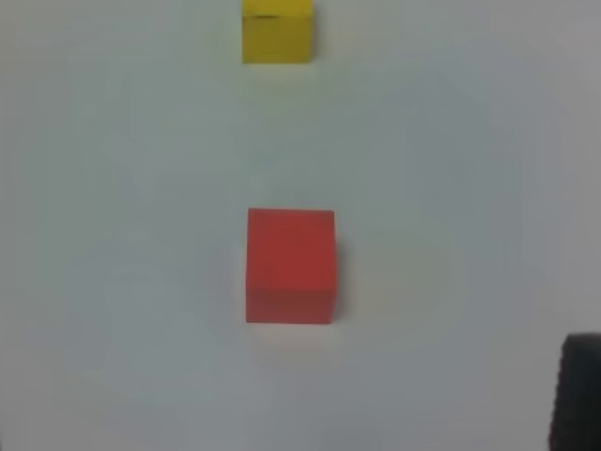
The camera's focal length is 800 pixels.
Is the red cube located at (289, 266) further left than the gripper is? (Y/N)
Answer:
N
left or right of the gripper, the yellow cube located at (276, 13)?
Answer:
right
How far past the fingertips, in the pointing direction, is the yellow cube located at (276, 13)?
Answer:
around 13.8 inches
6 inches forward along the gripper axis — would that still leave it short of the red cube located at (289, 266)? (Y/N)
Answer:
Y
